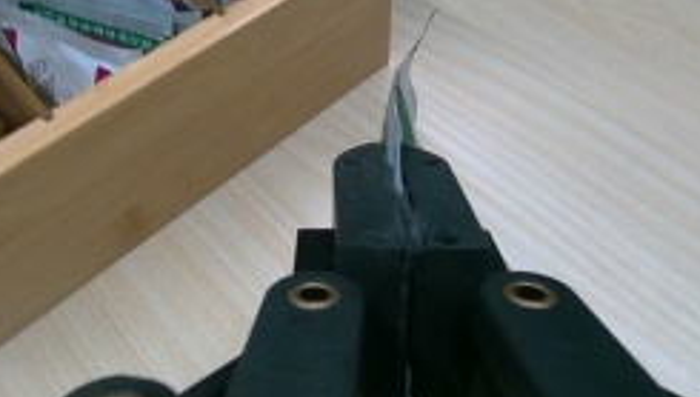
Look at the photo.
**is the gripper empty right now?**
no, it's holding a thin packet

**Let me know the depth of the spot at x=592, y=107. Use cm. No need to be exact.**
about 29 cm

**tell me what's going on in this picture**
a black gripper is pinching a thin packet upright between its closed fingers, above a pale wood-grain surface. at the upper left there's a wooden box with more packets inside.

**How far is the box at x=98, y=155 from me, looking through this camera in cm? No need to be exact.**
about 21 cm

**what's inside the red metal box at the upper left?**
the box is light brown wood, not red metal, and it has packets in it

